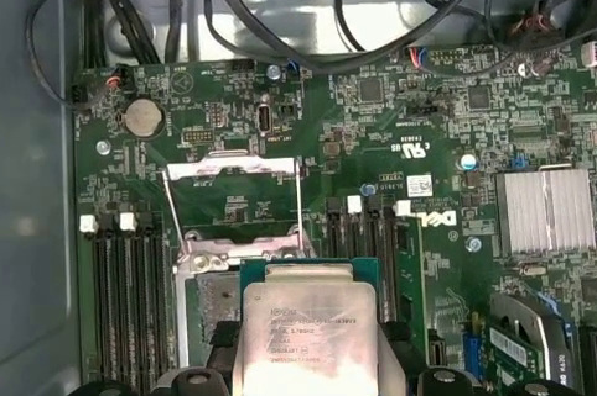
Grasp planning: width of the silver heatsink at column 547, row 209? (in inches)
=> Close to 1.8 inches.
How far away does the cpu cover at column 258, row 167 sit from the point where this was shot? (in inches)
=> It's 10.2 inches away.
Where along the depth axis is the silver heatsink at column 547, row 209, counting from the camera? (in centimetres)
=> I'd say 24.8 centimetres.
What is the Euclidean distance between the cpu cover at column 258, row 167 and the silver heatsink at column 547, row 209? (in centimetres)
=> Around 14.9 centimetres, point to point.
